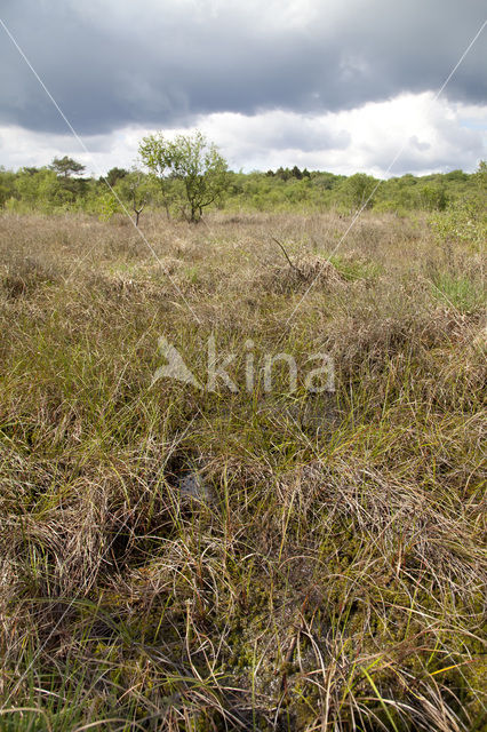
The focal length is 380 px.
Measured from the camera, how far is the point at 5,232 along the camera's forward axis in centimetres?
701

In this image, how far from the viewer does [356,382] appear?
9.46 feet

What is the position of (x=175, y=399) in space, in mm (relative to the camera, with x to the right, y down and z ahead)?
(-451, 224, 2514)

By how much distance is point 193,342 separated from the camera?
3.11 metres

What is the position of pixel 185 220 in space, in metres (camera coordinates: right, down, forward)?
(-1.74, -4.40, 11.45)

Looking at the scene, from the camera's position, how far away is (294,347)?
10.2ft

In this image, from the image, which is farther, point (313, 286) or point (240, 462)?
point (313, 286)

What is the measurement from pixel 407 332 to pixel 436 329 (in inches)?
11.5

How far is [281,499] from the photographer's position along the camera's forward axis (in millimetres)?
1812

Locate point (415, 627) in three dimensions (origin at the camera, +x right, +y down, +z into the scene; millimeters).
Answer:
(614, 932, 1353)

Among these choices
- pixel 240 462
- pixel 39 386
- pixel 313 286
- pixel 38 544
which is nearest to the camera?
pixel 38 544

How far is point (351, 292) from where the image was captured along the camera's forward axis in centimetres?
404

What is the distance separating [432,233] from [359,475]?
6.36 m

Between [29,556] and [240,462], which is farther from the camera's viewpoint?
[240,462]

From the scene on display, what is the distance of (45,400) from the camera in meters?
2.32

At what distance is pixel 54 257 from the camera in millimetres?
5164

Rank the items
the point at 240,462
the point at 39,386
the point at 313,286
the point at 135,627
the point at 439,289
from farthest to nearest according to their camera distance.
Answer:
1. the point at 313,286
2. the point at 439,289
3. the point at 39,386
4. the point at 240,462
5. the point at 135,627

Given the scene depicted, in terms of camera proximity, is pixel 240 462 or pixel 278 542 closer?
pixel 278 542

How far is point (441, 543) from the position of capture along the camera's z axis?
156 centimetres

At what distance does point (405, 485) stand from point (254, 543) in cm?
77

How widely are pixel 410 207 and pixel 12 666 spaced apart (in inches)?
730

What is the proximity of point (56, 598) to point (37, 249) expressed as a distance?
5487 millimetres

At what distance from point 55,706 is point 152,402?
145 cm
